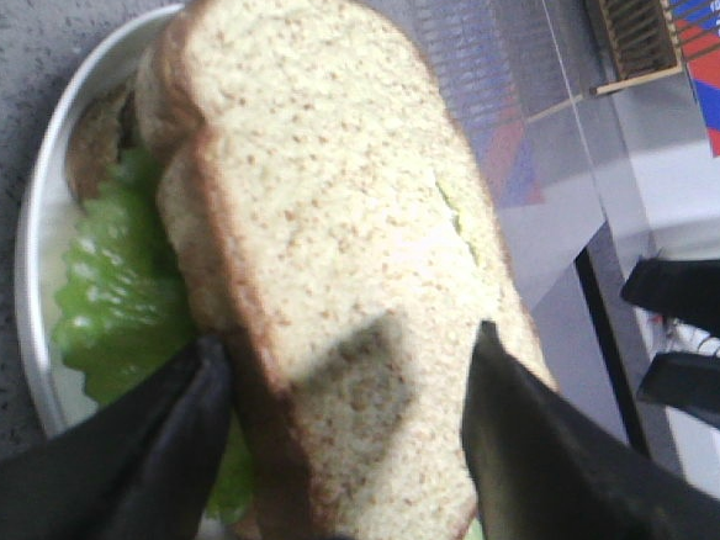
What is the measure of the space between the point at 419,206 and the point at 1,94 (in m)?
0.103

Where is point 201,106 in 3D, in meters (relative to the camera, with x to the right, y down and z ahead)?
(-0.030, -0.031, 0.116)

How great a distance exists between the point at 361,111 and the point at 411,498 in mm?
92

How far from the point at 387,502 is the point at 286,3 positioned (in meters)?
0.113

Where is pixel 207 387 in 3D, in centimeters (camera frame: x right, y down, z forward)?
(-2.6, 2.0, 10.3)

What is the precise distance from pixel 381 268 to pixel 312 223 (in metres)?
0.023

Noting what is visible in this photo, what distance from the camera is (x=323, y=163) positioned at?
137 millimetres

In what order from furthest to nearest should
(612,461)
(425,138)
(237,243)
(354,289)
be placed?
(425,138) → (354,289) → (237,243) → (612,461)

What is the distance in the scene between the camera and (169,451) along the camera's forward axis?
0.087 metres

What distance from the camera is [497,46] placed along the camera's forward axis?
55.0 cm

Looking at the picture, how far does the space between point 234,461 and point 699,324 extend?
22.5 cm

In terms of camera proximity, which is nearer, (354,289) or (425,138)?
(354,289)

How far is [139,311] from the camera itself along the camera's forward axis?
0.409 feet

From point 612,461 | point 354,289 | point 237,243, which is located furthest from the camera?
point 354,289

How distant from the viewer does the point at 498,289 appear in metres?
0.181

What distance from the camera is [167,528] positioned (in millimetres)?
90

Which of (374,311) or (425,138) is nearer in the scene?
(374,311)

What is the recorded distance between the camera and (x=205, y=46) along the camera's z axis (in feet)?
0.388

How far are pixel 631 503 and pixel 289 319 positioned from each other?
0.232 feet

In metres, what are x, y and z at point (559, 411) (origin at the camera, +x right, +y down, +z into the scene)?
(0.030, 0.021, 0.092)

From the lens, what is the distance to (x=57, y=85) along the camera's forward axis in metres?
0.152

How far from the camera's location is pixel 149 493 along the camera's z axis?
82mm
